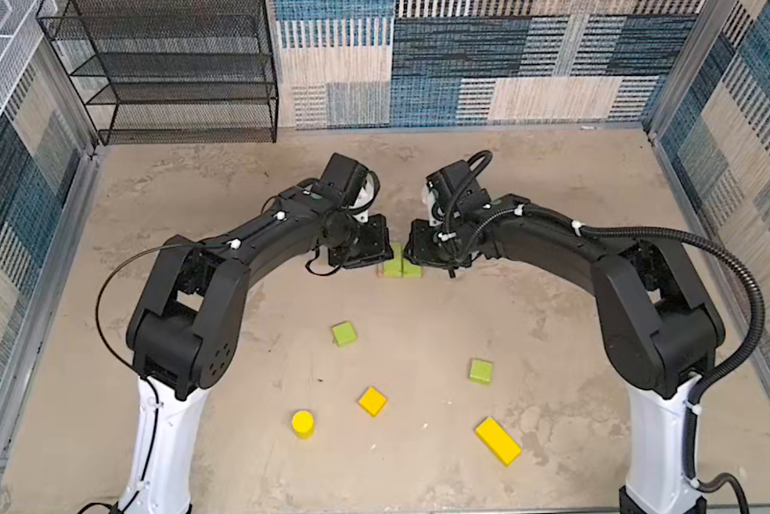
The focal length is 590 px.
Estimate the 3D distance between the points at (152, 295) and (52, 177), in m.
0.693
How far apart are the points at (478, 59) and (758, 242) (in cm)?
56.8
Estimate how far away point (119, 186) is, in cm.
115.0
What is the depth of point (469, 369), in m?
0.899
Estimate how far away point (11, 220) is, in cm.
99.8
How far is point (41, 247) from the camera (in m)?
1.094
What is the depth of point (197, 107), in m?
1.217
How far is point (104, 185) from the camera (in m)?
1.161
